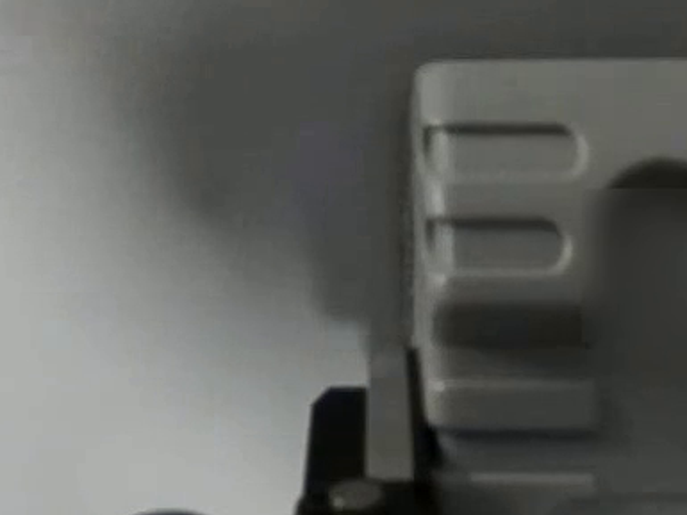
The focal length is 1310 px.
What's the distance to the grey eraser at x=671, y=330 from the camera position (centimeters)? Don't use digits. Fourteen centimetres.
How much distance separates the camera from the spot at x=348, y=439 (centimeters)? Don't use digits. Fourteen centimetres.
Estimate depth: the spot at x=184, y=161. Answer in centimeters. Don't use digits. Eighteen centimetres.
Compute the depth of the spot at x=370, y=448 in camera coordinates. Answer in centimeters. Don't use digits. Fourteen centimetres.
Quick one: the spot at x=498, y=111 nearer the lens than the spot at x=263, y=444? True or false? True.
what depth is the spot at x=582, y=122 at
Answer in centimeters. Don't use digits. Fifteen centimetres.
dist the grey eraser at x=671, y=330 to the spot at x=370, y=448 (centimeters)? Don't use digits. Four centimetres.
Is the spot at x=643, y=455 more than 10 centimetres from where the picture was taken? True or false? True.
